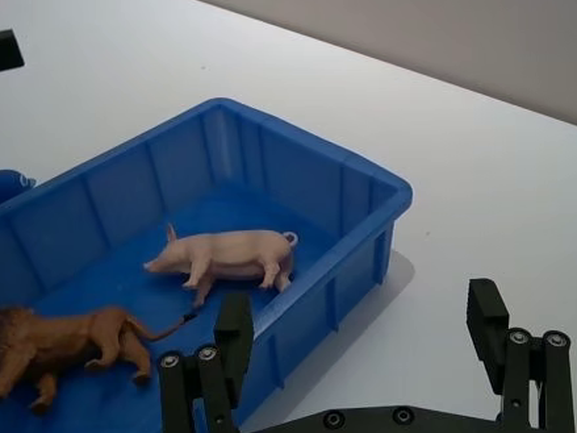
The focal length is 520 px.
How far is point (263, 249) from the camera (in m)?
0.323
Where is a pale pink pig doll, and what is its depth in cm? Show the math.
Pixel: (208, 258)
Edge pixels: (147, 262), (290, 272)
Size in pixels = √((290 − 147)² + (272 − 262)²) = 143 px
Actual size ≈ 9.1 cm
Depth = focal length × actual size / size in pixels = 520 × 9.1 / 143 = 33.1 cm
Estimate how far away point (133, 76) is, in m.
0.556
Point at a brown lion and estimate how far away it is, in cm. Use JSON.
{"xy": [24, 345], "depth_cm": 26.0}
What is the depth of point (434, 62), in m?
0.564
